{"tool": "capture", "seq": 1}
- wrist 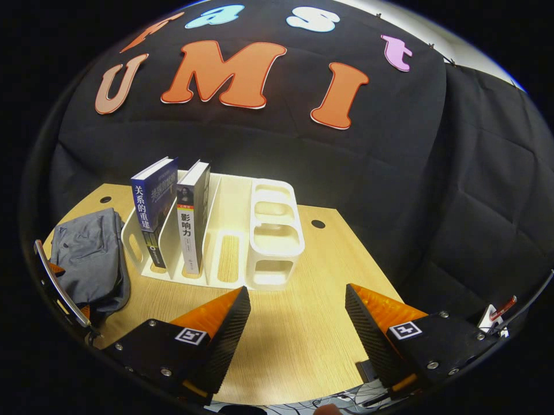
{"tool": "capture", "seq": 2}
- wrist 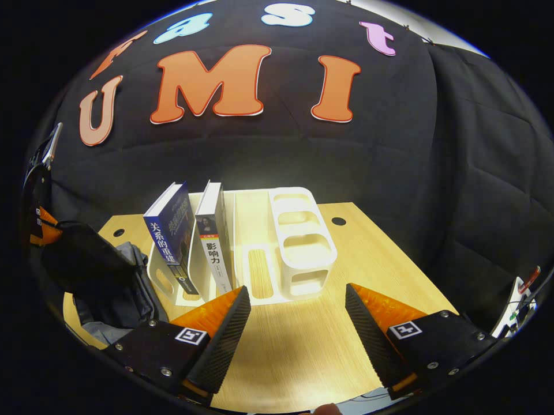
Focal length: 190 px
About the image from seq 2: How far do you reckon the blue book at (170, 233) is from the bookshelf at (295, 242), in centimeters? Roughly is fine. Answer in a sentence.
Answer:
The Euclidean distance from the blue book at (170, 233) to the bookshelf at (295, 242) measures 23 centimeters.
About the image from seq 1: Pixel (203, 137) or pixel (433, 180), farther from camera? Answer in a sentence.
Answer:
Of pixel (203, 137) and pixel (433, 180), the more remote from the camera is pixel (433, 180).
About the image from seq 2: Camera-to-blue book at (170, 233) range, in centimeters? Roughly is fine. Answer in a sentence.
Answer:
The camera sees the blue book at (170, 233) at a depth of 27 centimeters.
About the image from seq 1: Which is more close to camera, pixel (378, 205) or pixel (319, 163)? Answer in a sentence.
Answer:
Between pixel (378, 205) and pixel (319, 163), the one more in the foreground is pixel (319, 163).
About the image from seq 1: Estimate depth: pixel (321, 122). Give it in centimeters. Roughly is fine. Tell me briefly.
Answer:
The z-distance from the camera to pixel (321, 122) is 56 centimeters.
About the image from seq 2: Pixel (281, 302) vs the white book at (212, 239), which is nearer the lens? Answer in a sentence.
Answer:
Measured from the camera, the closer of pixel (281, 302) and the white book at (212, 239) is the white book at (212, 239).
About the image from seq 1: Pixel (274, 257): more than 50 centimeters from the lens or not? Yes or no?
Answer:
No.
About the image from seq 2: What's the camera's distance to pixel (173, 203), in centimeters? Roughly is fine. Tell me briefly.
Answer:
The range from the camera to pixel (173, 203) is 29 centimeters.
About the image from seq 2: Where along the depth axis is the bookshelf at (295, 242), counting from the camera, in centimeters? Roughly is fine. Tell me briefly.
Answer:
The bookshelf at (295, 242) sits 35 centimeters from the camera.
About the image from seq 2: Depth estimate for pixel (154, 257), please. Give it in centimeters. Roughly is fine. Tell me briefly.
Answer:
The distance between the lens and pixel (154, 257) is 28 centimeters.
